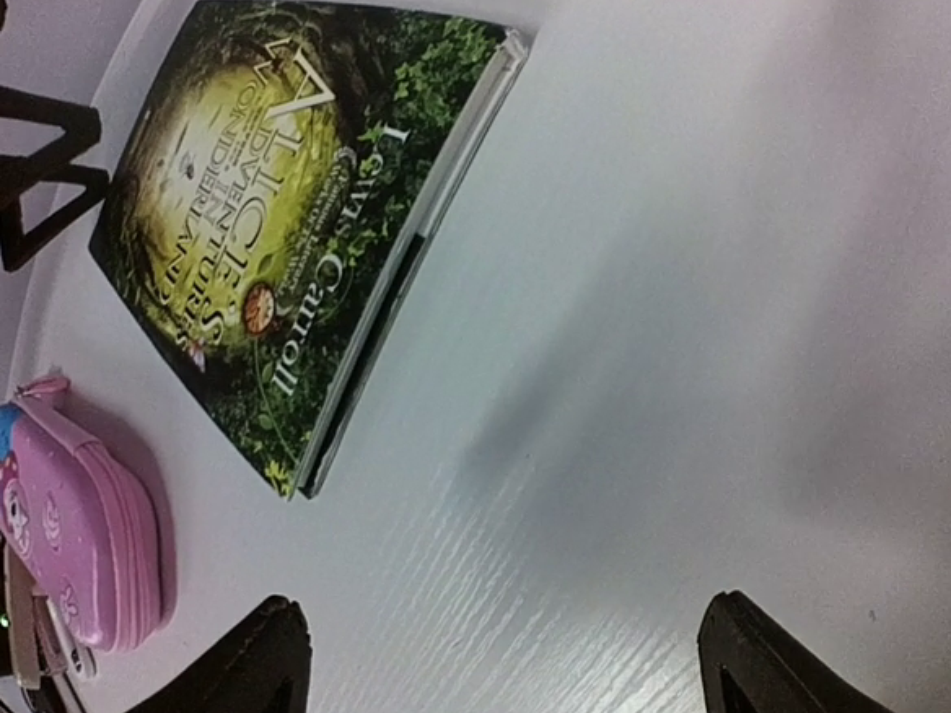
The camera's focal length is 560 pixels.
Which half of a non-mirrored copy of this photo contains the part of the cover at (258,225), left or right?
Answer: Left.
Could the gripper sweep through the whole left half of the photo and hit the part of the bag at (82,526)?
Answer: Yes.
